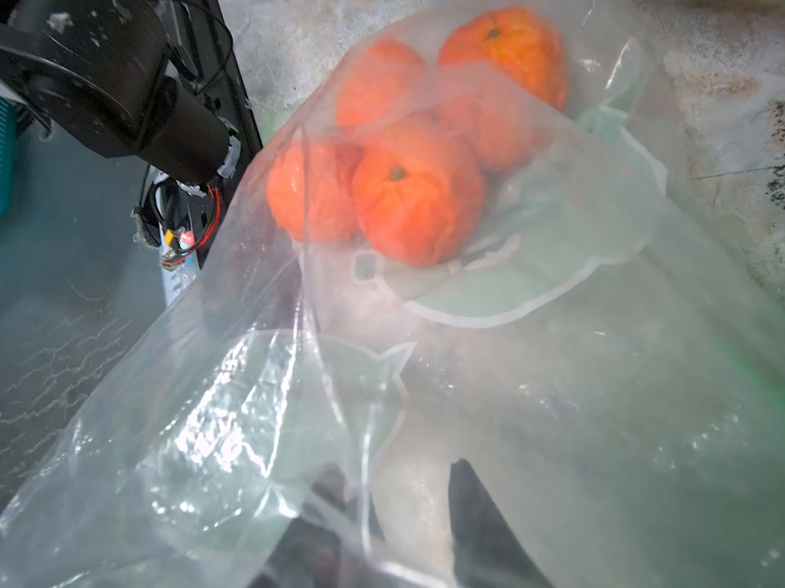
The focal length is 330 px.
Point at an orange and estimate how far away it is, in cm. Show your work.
Position in the image: (417, 176)
Opposite edges: (357, 168), (479, 217)
Span in the image = √((479 - 357)² + (217 - 168)²) = 131 px
Physical span ≈ 7.4 cm
Depth = focal length · physical span / span in the image = 330 · 7.4 / 131 = 18.6 cm
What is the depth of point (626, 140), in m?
0.190
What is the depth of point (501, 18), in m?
0.188
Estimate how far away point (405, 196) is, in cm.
17.6
